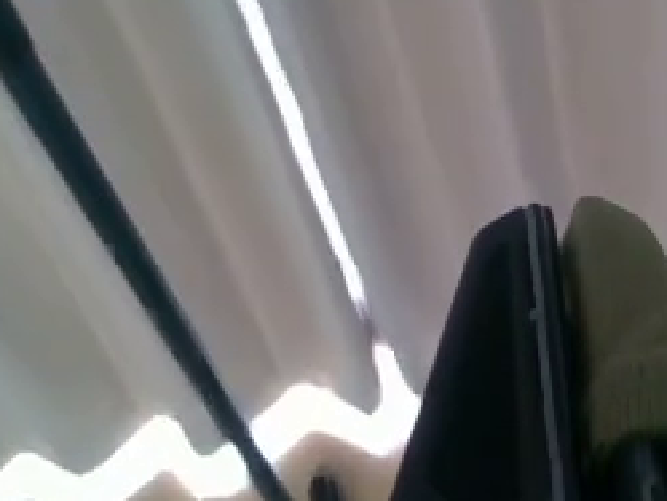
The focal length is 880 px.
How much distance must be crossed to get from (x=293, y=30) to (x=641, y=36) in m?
0.342

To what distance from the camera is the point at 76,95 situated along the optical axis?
2.762 feet

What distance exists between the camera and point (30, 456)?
1169 millimetres

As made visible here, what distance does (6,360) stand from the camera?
1051 millimetres

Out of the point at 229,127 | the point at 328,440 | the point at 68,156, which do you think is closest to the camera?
the point at 68,156

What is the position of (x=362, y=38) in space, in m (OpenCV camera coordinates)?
(0.030, -0.200, 0.837)

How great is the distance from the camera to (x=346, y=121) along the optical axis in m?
0.882

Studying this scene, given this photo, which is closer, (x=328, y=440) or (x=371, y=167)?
(x=371, y=167)

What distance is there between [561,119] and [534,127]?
0.034 metres

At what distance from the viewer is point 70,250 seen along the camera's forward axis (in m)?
0.944

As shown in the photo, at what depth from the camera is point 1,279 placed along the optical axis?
0.982m

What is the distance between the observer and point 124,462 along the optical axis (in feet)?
3.887

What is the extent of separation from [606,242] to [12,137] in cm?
80.6

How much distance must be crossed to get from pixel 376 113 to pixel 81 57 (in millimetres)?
272

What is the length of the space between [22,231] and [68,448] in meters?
0.342

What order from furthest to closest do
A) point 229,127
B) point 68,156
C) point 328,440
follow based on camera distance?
point 328,440 > point 229,127 > point 68,156

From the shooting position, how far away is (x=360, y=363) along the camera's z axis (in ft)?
3.534

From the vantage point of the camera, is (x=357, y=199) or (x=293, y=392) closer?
(x=357, y=199)

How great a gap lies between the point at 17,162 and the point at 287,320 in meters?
0.341

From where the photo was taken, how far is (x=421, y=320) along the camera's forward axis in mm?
1079

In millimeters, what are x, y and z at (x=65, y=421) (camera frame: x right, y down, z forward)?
(-321, 211, 1131)

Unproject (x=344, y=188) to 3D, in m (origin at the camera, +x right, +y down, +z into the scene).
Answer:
(0.014, -0.064, 0.921)

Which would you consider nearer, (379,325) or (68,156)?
(68,156)
